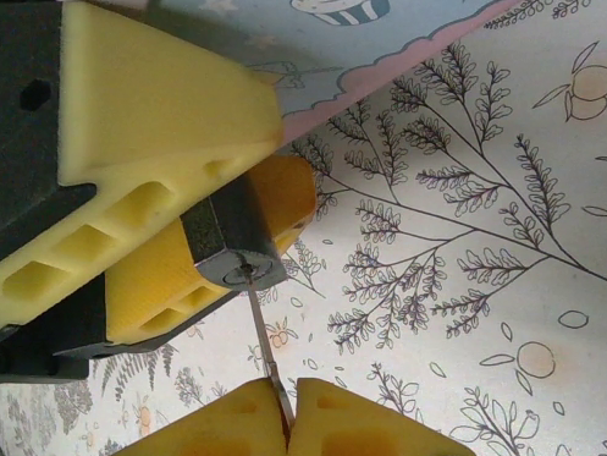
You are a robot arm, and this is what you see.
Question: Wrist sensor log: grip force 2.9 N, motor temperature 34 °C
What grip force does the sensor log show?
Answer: The log shows a grip force of 2.9 N.

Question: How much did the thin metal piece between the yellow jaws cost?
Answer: Can't tell from a photo

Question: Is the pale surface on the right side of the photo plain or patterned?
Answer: Patterned

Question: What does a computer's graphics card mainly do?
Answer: It mainly produces the images that are shown on the screen.

Question: What is the depth value of the surface at 436,229? Roughly is fine. Answer in a sentence.
Answer: From the look of it, the surface at 436,229 is 14 cm from the camera.

Question: What's the depth to the surface at 439,62? Roughly is fine. Answer in a sentence.
Answer: The surface at 439,62 is at a depth of 15 cm.

Question: Which is nearer in depth, the surface at 83,143 or the surface at 385,241? Answer in a sentence.
Answer: Between the surface at 83,143 and the surface at 385,241, the one closer to the camera is the surface at 83,143.

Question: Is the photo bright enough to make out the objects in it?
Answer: Yes, bright enough

Question: closest to cam between the surface at 7,423 and the spot seen at 232,243? Answer in a sentence.
Answer: From the camera's viewpoint, the closer of the surface at 7,423 and the spot seen at 232,243 is the spot seen at 232,243.

